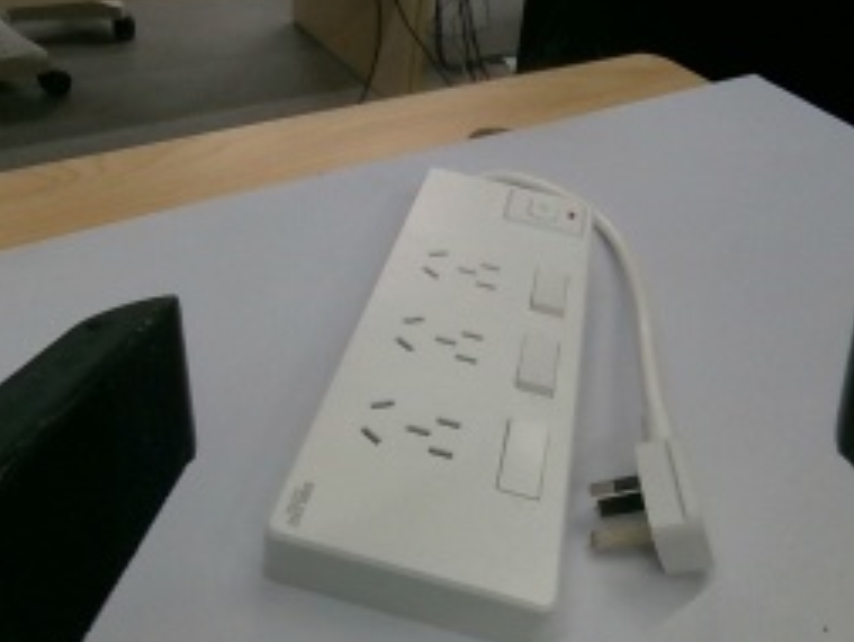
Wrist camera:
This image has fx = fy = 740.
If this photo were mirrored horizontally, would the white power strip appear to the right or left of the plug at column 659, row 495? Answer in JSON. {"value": "right"}
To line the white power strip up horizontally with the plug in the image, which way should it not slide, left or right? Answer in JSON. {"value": "left"}
